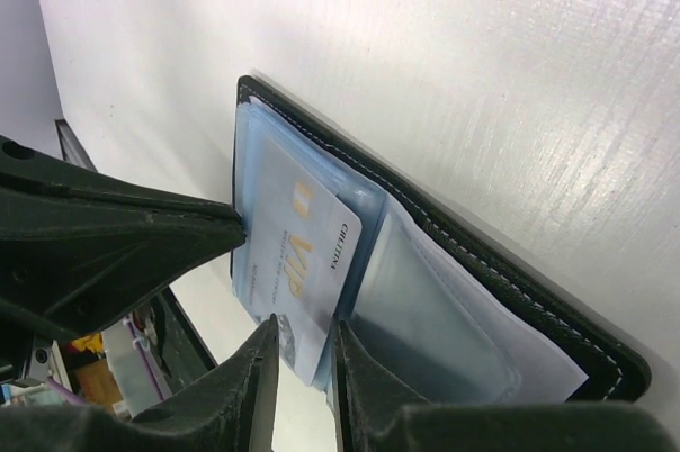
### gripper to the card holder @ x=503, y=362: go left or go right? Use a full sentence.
Measured against the claw, the card holder @ x=503, y=362 lies right.

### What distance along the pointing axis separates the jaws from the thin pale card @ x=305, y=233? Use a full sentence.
The approach-axis offset between the TCP and the thin pale card @ x=305, y=233 is 0.025 m.

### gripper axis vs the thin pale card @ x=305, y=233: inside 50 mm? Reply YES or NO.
YES

